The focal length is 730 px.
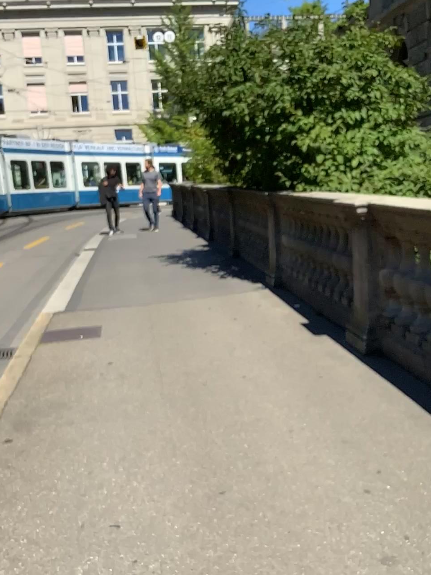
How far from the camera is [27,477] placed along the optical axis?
11.1 feet

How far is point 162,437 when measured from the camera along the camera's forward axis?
3755 millimetres

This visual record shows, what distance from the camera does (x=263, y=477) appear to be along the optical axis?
3179 mm

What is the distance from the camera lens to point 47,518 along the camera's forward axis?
2.98m

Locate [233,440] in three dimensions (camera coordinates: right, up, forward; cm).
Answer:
(9, -77, 363)

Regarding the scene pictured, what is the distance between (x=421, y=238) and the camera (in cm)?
406

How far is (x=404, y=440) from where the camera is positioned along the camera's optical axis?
11.2ft

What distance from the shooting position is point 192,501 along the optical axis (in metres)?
3.03

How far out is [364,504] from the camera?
9.34 feet

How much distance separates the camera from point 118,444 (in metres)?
3.71
